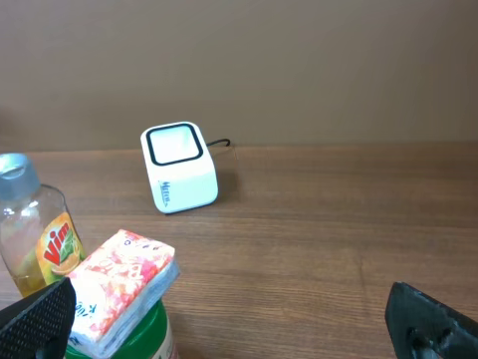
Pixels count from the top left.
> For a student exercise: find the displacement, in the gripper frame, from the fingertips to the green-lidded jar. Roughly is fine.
49 mm left / 99 mm down / 61 mm forward
